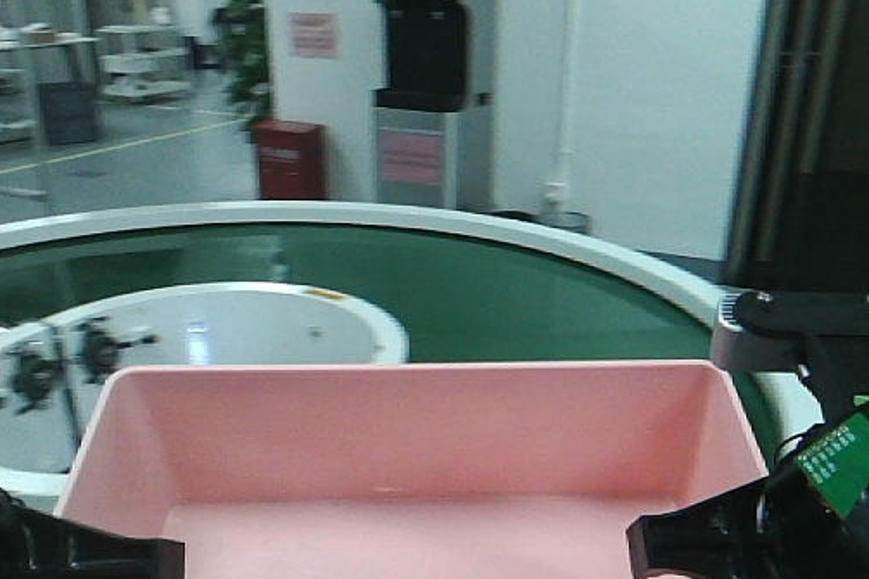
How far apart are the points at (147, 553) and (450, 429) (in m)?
0.21
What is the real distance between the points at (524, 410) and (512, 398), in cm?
1.1
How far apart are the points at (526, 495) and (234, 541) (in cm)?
17.0
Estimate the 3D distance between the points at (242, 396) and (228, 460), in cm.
4.9
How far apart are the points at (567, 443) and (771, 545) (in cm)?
17.6
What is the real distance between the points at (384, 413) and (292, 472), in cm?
6.9
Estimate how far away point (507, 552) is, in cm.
47.9
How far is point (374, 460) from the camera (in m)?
0.48
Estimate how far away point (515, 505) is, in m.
0.50
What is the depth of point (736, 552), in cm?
31.6
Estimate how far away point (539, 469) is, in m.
0.50
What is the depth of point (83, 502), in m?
0.39
